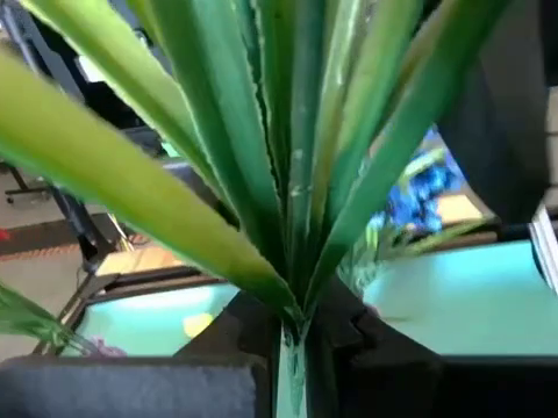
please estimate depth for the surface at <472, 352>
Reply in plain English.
I'd say 45cm.
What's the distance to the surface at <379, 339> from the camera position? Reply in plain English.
About 6cm from the camera.
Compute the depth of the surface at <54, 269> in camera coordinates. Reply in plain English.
Maybe 249cm.
